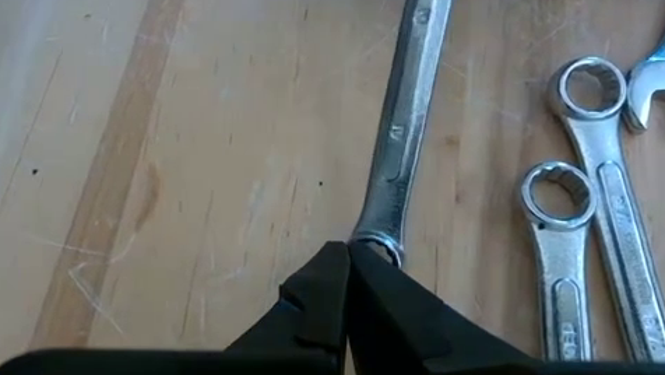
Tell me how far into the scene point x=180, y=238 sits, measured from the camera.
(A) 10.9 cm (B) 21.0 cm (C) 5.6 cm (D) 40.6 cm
(A)
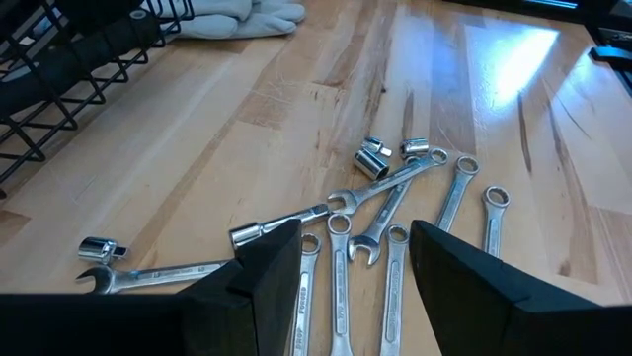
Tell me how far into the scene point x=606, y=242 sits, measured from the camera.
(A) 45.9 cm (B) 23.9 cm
(B)
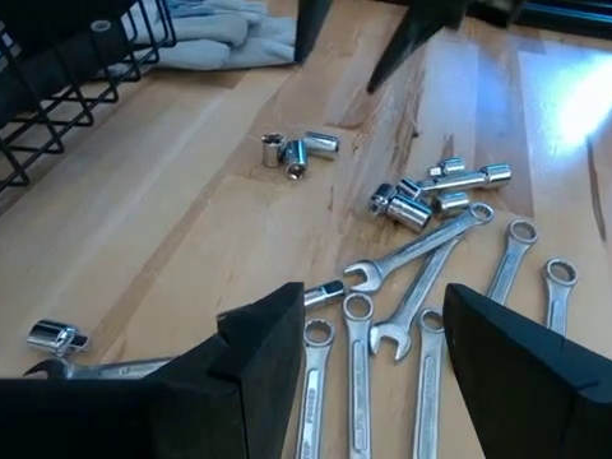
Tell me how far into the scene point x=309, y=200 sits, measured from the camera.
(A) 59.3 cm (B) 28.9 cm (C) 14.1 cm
(B)
